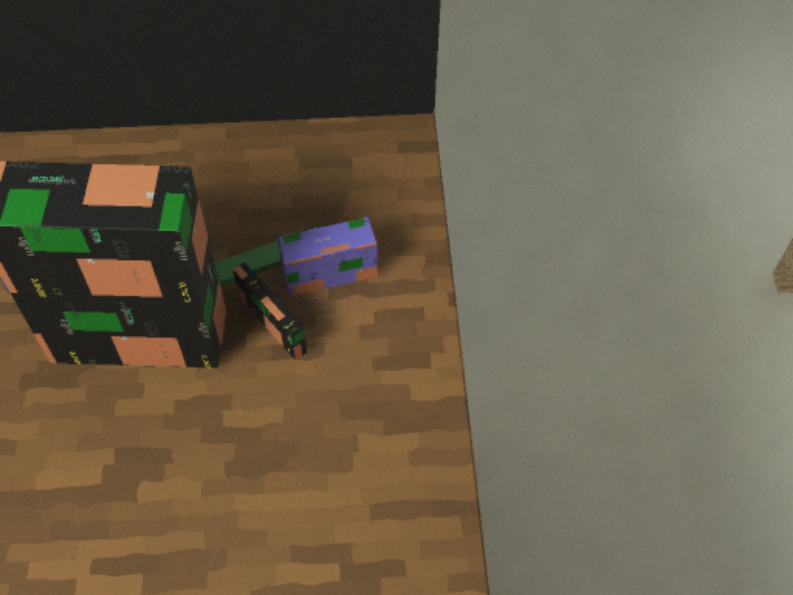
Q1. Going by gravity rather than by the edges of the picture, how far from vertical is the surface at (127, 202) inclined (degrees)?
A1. 90

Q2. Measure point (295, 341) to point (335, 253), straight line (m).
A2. 0.08

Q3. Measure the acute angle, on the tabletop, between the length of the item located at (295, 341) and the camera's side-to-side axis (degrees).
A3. 50

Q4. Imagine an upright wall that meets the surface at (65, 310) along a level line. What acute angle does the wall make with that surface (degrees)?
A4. 0

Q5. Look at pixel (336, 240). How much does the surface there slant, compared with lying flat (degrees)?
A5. 0

